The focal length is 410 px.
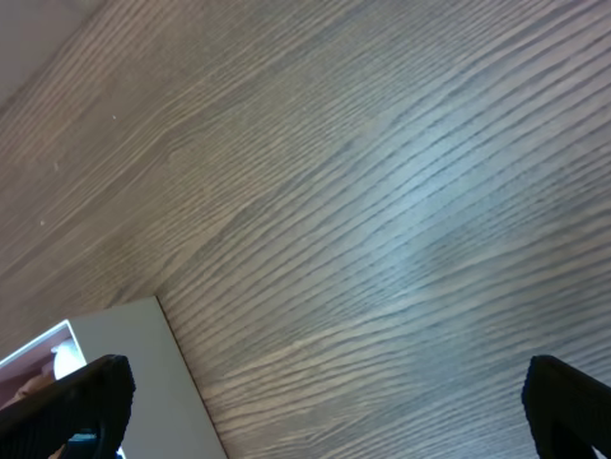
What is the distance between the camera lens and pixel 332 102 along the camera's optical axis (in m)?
0.319

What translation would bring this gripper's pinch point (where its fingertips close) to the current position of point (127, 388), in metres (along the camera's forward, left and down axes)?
(0.004, 0.046, 0.003)

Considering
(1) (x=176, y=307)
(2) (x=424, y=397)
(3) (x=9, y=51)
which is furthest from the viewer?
(3) (x=9, y=51)

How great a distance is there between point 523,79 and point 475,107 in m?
0.034

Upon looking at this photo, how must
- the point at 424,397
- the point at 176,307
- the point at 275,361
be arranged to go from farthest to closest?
the point at 176,307 → the point at 275,361 → the point at 424,397

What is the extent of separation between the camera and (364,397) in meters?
0.319

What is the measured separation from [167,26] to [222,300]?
0.832ft

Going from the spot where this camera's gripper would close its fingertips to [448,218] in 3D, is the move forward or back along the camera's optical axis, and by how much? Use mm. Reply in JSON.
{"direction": "forward", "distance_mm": 194}

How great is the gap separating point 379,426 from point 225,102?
292 mm

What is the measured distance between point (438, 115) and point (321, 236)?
12.5 cm

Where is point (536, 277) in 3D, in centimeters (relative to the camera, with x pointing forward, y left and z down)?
(26.8, -15.4, 3.2)

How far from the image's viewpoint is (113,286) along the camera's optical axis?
418mm

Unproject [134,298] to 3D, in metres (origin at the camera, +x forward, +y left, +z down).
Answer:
(0.408, 0.166, 0.068)

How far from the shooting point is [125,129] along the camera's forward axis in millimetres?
404

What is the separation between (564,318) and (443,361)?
8.5 cm

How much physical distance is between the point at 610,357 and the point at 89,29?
521 mm

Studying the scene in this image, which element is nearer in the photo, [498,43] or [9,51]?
[498,43]

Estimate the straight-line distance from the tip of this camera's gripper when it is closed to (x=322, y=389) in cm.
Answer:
25.6

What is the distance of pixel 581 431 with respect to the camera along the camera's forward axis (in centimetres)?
7.1

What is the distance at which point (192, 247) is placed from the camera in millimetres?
378

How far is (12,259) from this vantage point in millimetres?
478

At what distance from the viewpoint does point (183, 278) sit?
1.256 ft

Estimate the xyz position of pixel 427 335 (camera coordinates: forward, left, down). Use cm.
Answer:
(29.8, -8.9, 7.8)

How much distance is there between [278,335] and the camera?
1.137 ft

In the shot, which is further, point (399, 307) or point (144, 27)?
point (144, 27)

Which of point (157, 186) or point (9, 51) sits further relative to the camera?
point (9, 51)

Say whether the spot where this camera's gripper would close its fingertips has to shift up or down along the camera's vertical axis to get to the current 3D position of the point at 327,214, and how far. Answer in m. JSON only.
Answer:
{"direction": "up", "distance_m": 0.046}
